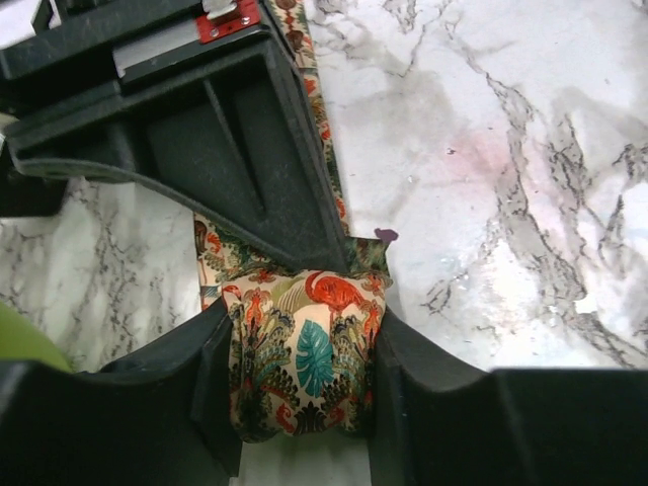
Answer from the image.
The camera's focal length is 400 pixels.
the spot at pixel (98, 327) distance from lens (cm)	17.1
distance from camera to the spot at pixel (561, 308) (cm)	14.0
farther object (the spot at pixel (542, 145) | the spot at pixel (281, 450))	spot at pixel (542, 145)
